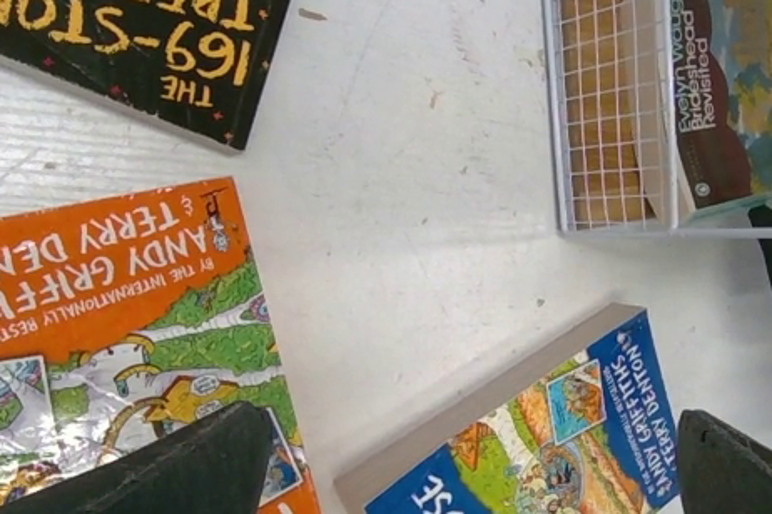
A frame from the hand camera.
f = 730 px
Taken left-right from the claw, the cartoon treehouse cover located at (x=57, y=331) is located 14.9 cm to the left.
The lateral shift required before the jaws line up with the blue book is 0.5 cm to the right.
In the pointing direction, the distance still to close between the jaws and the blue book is 9.0 cm.
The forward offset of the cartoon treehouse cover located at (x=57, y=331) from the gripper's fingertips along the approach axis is 7.9 cm.
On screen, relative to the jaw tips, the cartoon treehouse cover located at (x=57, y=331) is higher.
